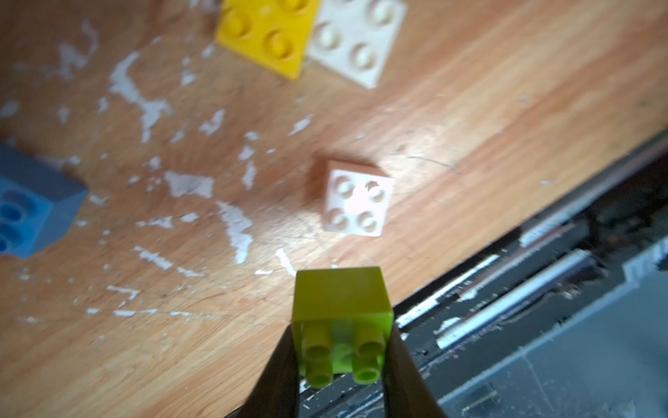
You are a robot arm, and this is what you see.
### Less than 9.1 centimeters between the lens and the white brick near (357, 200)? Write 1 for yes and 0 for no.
0

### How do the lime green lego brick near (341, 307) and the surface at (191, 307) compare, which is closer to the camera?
The lime green lego brick near (341, 307)

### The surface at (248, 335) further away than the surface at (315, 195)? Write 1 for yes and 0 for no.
1

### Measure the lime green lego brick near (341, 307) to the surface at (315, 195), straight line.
7.1 centimeters

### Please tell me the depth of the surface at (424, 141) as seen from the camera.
13.5 centimeters

